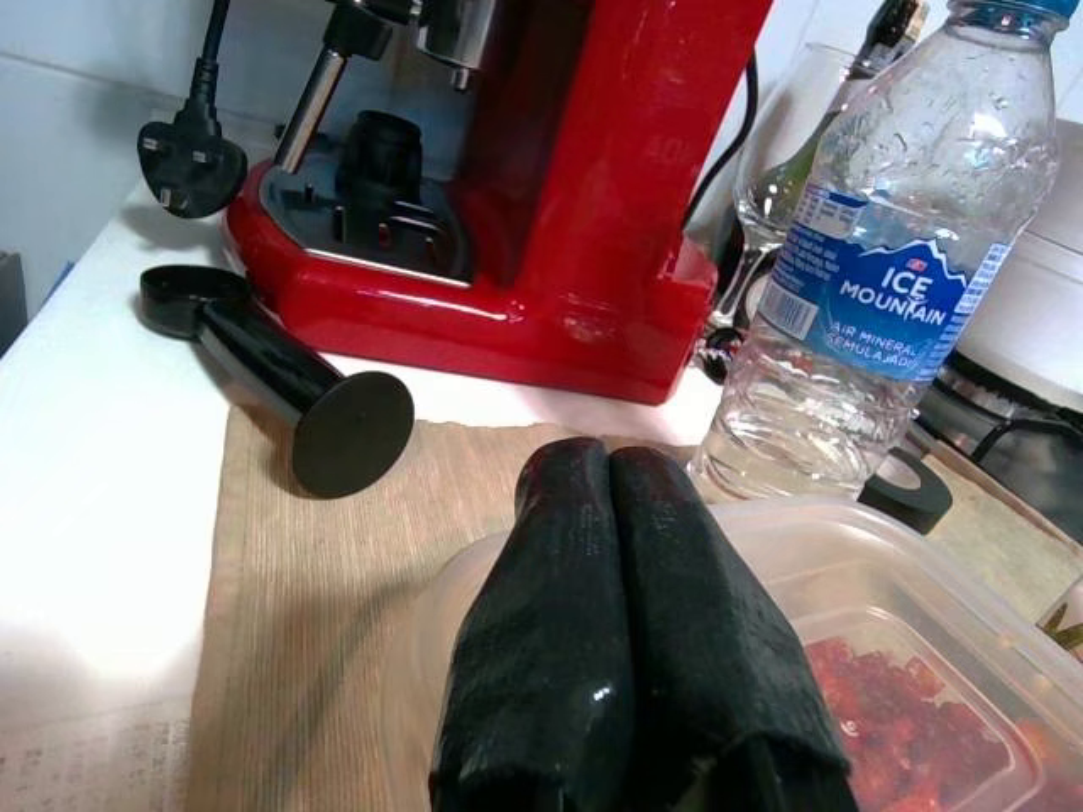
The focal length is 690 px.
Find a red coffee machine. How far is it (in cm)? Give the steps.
Pixel: (544, 269)
Edge pixels: (287, 133), (688, 198)
Size in pixels = √((688 - 287)² + (198 - 133)²) = 406 px
Actual size ≈ 17.9 cm
Depth = focal length × actual size / size in pixels = 690 × 17.9 / 406 = 30.4 cm
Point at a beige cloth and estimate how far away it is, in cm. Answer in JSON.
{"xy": [313, 579], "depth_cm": 20.4}
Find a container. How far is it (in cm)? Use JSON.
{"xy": [870, 608], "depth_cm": 20.1}
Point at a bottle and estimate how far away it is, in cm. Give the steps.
Pixel: (934, 168)
Edge pixels: (806, 190), (981, 293)
Size in pixels = √((981 - 806)² + (293 - 190)²) = 203 px
Actual size ≈ 6.0 cm
Depth = focal length × actual size / size in pixels = 690 × 6.0 / 203 = 20.4 cm
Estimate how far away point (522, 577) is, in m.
0.066
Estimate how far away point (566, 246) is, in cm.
32.3
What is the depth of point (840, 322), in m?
0.212
